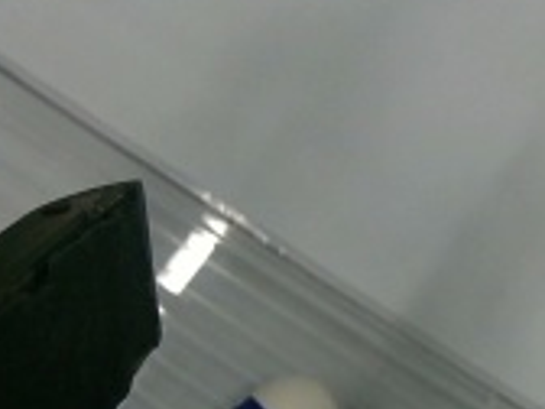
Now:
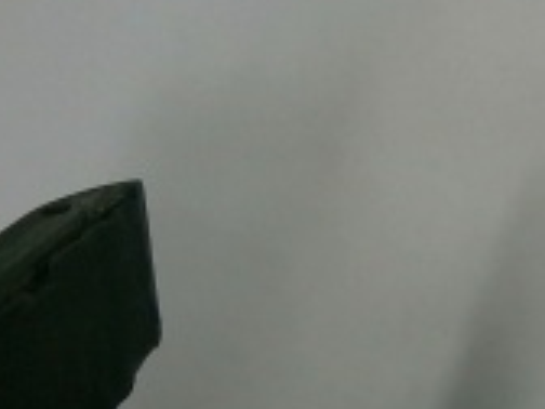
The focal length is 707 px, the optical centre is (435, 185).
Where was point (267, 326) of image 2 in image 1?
out of view
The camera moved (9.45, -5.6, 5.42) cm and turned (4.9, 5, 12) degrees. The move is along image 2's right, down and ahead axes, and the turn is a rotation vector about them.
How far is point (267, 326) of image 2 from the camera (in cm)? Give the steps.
In image 1: out of view, so can't triangulate
Depth ≈ 18.9 cm
